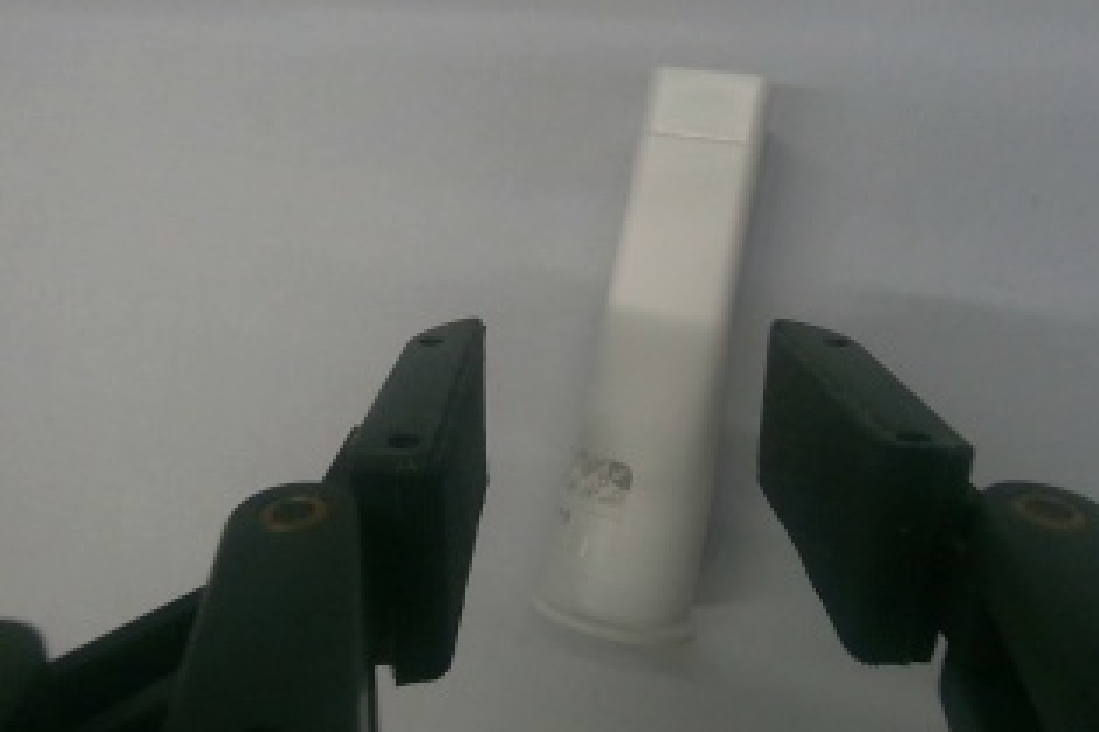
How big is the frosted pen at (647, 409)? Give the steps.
Real span ≈ 8.8 cm
Endpoints: (609, 634), (705, 71)
Apparent span = sqrt((705 - 609)^2 + (634 - 71)^2) = 571 px
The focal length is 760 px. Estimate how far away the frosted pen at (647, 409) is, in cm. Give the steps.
Distance from the camera = focal length * real span / apparent span = 760 * 8.8 / 571 = 11.7 cm
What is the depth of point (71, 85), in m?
0.174
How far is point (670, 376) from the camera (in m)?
0.114
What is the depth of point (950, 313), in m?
0.127
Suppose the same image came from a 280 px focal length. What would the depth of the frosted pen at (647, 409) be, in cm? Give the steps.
Distance from the camera = focal length * real span / apparent span = 280 * 8.8 / 571 = 4.3 cm
